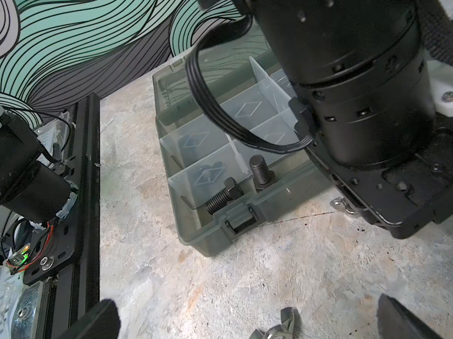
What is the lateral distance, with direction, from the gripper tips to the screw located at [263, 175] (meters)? Looks like 0.022 m right.
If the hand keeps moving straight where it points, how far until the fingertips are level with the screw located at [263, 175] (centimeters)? About 16.5 cm along the axis.
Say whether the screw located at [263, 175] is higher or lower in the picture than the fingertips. In the picture, the screw located at [263, 175] appears higher than the fingertips.
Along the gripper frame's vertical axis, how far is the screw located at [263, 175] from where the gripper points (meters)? You'd move 0.039 m down.
